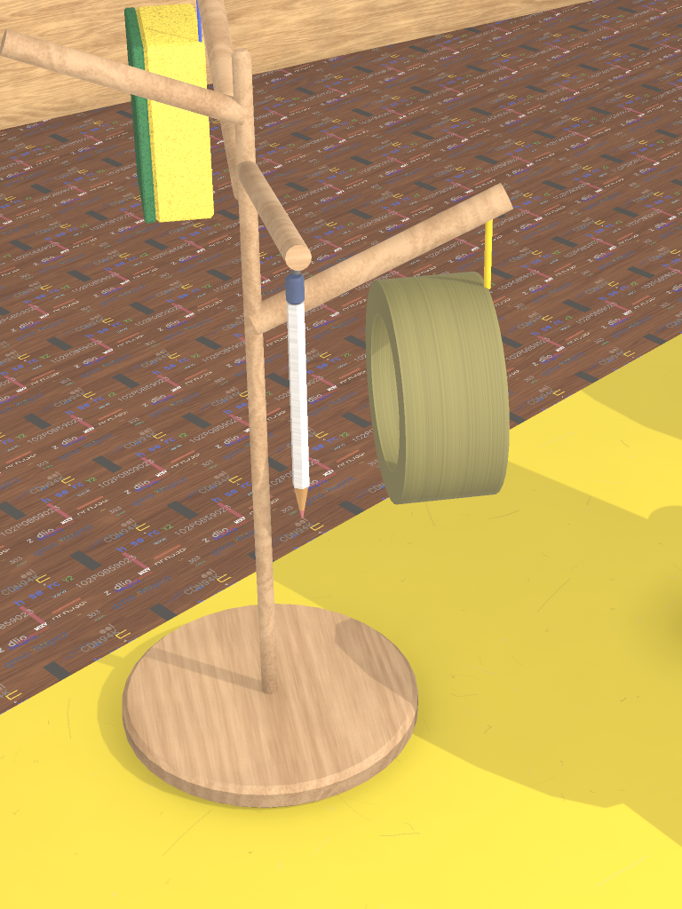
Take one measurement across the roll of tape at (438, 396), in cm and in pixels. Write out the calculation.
Actual size ≈ 10.5 cm
Opposite edges: (427, 275), (448, 498)
Size in the image = √((448 - 427)² + (498 - 275)²) = 224 px
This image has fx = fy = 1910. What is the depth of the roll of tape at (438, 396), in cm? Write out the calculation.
Distance from the camera = focal length · actual size / size in the image = 1910 · 10.5 / 224 = 89.5 cm
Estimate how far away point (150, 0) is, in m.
3.80
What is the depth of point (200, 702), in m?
0.98
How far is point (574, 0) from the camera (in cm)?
433.2
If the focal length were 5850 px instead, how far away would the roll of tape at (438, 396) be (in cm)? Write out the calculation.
Distance from the camera = focal length · actual size / size in the image = 5850 · 10.5 / 224 = 274.2 cm
